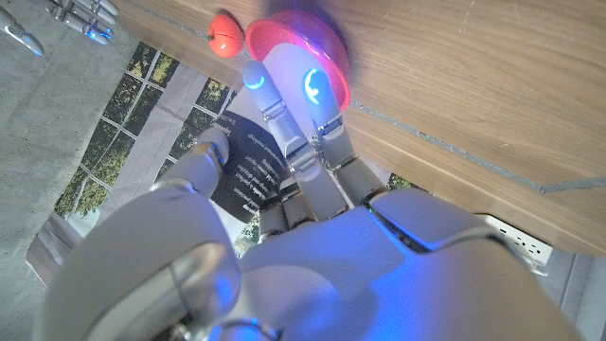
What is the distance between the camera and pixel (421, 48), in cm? About 22.1 centimetres.
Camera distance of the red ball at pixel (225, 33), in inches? About 13.4 inches.
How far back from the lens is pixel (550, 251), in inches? About 18.4 inches.
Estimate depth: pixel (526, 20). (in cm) About 15.6 centimetres.
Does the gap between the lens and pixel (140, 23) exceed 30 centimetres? Yes.
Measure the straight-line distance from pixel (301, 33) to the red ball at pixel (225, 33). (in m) About 0.183 metres.
